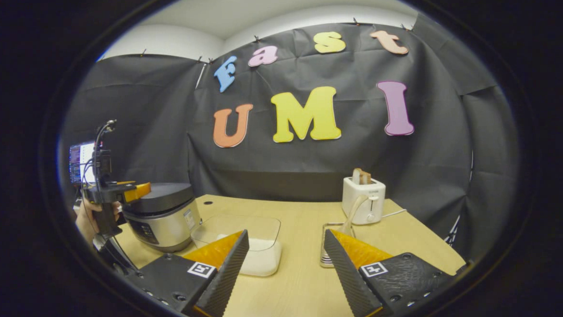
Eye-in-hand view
Say the depth of the point at [348, 156]. Roughly 70.4 centimetres.
i need the depth for the point at [308, 69] Maybe 79.7 centimetres.
What's the extra depth of the point at [186, 105] beyond the point at [307, 240]? 68.8 centimetres more distance.
what is distance of the point at [199, 86] to the camera About 115.3 centimetres.
What's the z-distance of the point at [296, 234] from the camera? Estimated at 45.8 centimetres.
